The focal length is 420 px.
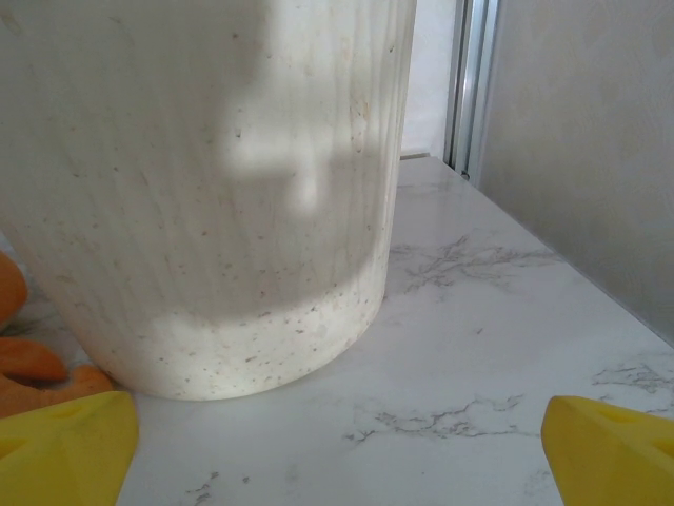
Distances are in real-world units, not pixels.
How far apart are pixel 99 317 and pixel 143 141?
98mm

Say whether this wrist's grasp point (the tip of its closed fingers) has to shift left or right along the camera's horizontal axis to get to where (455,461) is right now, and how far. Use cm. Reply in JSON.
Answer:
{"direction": "right", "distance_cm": 5.5}

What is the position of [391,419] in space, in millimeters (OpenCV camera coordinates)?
(28, 84, 213)

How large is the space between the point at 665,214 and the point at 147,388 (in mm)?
351

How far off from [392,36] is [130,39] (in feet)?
0.327

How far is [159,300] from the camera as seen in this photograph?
0.178m

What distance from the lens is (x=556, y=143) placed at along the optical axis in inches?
14.81

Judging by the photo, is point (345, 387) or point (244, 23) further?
point (345, 387)

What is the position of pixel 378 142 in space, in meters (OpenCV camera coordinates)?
(0.019, -0.052, 0.190)

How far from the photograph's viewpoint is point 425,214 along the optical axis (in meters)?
0.392

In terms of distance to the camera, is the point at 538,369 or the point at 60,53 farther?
the point at 538,369

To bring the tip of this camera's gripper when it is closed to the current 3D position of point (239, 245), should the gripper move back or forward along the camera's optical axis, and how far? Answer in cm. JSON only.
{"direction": "forward", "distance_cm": 7.6}

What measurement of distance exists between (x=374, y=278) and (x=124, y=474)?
0.176m

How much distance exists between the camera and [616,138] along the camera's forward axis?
0.316m

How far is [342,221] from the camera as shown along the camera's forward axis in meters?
0.193

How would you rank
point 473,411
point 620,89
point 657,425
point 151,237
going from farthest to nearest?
point 620,89 > point 473,411 > point 151,237 > point 657,425

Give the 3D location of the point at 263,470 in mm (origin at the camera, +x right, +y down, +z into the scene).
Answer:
(-34, 100, 193)

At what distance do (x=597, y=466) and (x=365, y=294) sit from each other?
17.2cm

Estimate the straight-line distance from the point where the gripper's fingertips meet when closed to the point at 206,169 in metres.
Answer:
0.097

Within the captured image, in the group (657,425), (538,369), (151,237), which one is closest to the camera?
(657,425)

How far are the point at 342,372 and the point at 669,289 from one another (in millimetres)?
241

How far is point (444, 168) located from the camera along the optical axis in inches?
18.98

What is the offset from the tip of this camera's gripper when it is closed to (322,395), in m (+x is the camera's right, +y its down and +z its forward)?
(-0.008, 0.040, 0.133)

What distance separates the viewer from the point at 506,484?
18.3cm

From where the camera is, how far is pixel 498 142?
0.463 m

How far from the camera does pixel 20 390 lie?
0.662 ft
